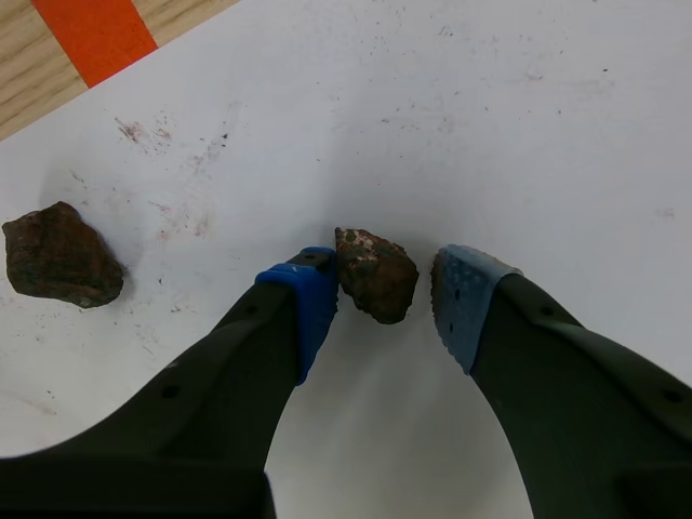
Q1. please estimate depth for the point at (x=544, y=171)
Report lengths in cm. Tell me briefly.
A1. In this image, the depth of the point at (x=544, y=171) is roughly 10.8 centimetres.

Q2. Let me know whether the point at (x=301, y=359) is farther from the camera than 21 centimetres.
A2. No.

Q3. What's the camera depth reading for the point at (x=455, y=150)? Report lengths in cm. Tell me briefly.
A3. The point at (x=455, y=150) is at a depth of 10.6 centimetres.

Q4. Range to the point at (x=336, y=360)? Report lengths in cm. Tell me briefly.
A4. The point at (x=336, y=360) sits 13.2 centimetres from the camera.

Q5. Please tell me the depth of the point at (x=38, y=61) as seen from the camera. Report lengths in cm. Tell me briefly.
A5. The camera is separated from the point at (x=38, y=61) by 9.8 centimetres.

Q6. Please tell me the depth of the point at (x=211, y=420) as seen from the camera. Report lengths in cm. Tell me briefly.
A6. The range from the camera to the point at (x=211, y=420) is 7.5 centimetres.

